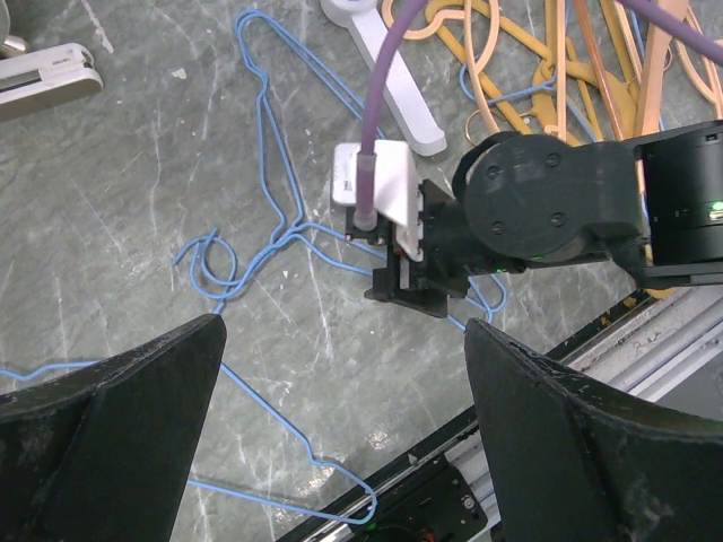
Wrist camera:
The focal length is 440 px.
**Camera-to-spot at pixel (216, 146) range? I need it in cm. A rough figure will do. Write numbers in words.**
forty-three centimetres

**Tell me the distance from the viewpoint to the spot at pixel (191, 25). I need it in cm. A rough figure will do. Write numbers in words.**
forty-four centimetres

**Give the 3D distance separating the spot at pixel (104, 102) and the spot at pixel (191, 25). I need it in cm. A rough figure will do. Write numbers in words.**
eleven centimetres

**Which of the spot at pixel (125, 409) and the spot at pixel (104, 102) is at the front, depth-wise?**
the spot at pixel (125, 409)

**Let me know the depth of the spot at pixel (308, 36). I need it in cm. A rough figure will do. Write numbers in words.**
forty-five centimetres

**How far into the scene is the spot at pixel (685, 79), counting from the camera? I need it in cm. A rough figure will do. Write numbers in words.**
fifty-two centimetres

**depth of the spot at pixel (381, 464)
I need it in cm. A rough figure will do. Write numbers in words.**
forty-three centimetres

